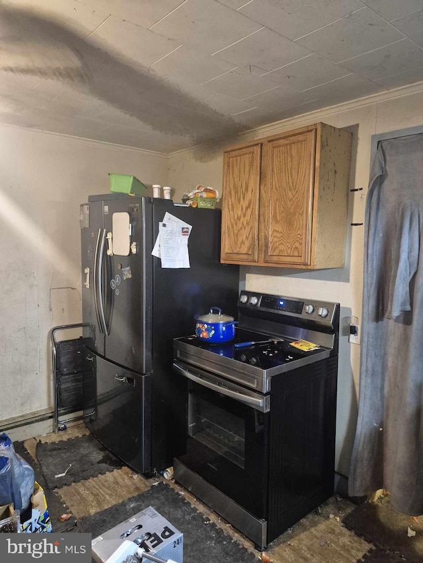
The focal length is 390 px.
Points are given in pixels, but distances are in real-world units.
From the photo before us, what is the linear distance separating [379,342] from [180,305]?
4.05 ft

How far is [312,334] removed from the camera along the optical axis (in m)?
2.42

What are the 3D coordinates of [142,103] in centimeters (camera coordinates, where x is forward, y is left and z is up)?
(233, 41, 107)

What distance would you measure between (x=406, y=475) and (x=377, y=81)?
2.05m

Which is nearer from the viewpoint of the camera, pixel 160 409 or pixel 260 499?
pixel 260 499

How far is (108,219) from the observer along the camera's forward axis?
267cm

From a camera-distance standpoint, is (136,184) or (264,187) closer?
(264,187)

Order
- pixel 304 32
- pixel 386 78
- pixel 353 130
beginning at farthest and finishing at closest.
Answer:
1. pixel 353 130
2. pixel 386 78
3. pixel 304 32

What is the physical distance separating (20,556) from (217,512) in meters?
1.33

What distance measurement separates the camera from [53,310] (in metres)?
3.18

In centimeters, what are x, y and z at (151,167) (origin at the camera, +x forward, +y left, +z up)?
(365, 56, 107)

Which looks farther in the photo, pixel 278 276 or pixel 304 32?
pixel 278 276

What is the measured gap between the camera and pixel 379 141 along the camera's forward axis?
2.15 meters

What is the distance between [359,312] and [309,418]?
26.7 inches

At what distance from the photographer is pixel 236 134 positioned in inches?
117

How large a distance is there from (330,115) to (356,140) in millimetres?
250

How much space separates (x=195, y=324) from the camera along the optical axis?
8.79 feet

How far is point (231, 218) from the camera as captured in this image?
2.62m

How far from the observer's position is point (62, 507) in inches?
89.7

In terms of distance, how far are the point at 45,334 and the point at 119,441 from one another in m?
1.08

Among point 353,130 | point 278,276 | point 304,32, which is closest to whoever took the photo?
point 304,32

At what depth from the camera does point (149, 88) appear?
2104 mm

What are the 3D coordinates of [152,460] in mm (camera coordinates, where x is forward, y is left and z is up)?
(2533, 385, -1166)
